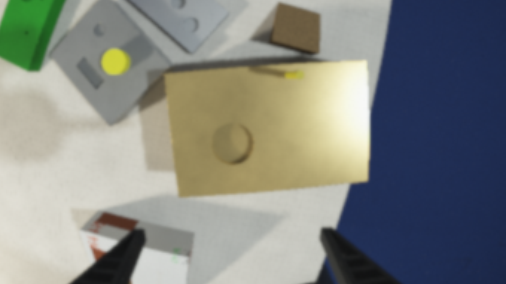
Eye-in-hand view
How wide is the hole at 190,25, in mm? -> 17 mm.
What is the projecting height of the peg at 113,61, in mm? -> 15 mm.
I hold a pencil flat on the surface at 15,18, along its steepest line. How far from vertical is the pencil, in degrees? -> 90 deg.
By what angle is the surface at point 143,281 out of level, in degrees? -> 26 deg.
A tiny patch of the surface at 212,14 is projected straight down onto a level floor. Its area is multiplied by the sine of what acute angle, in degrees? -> 89 deg.
